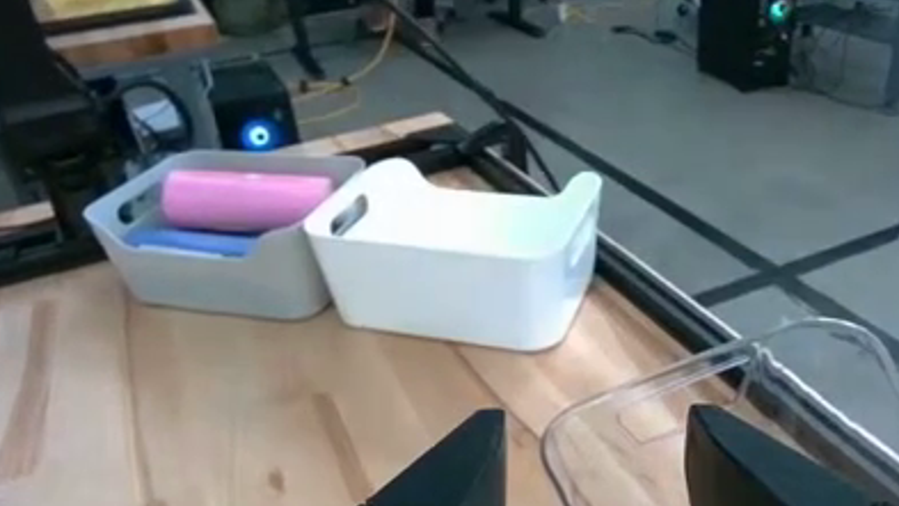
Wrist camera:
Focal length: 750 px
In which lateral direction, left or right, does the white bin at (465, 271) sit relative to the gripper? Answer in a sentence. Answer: Measured against the claw, the white bin at (465, 271) lies left.
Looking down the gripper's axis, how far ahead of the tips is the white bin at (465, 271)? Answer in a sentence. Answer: Looking down the gripper's axis, the fingertips are behind the white bin at (465, 271) by 38.0 cm.
